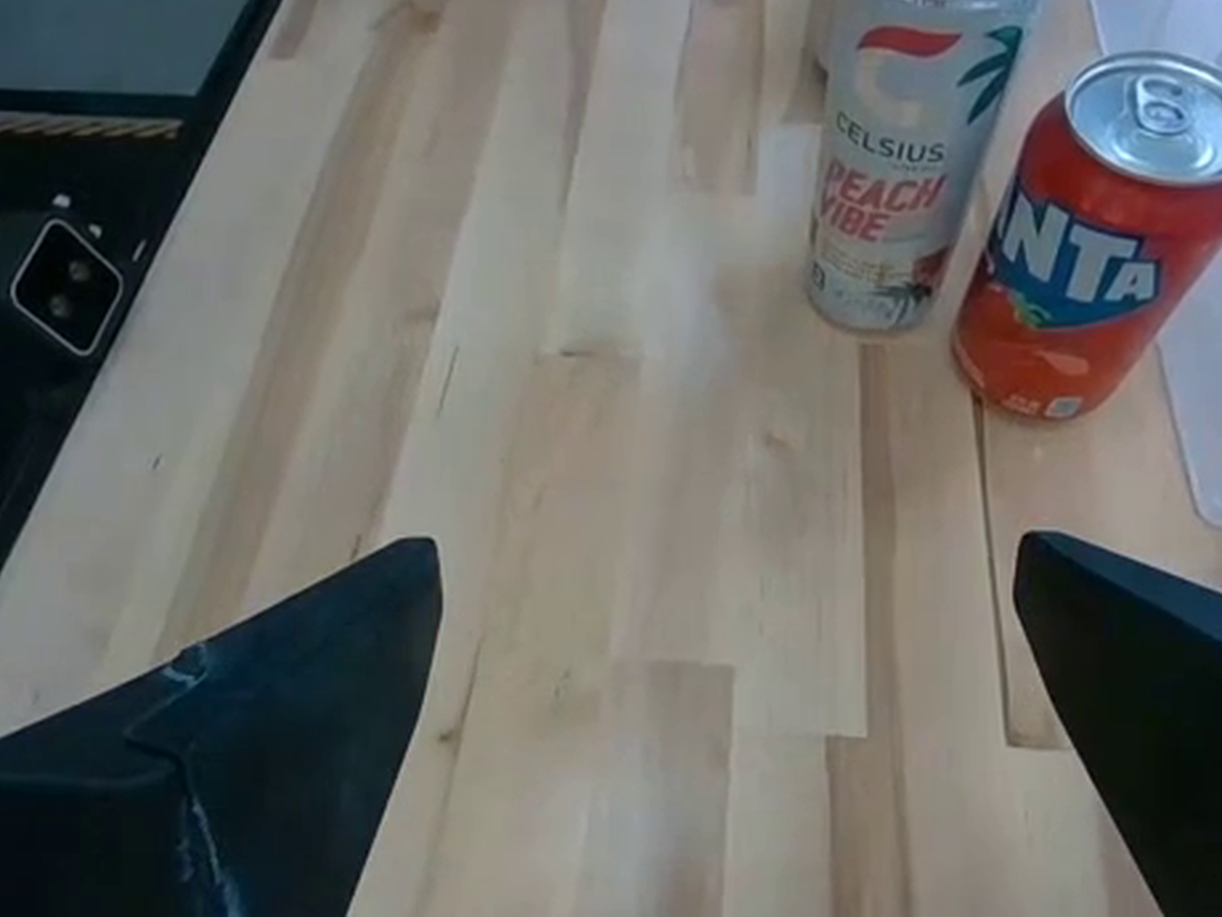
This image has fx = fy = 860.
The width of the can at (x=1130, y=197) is 6.2 centimetres.
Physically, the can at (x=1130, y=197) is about 12.5 centimetres in length.
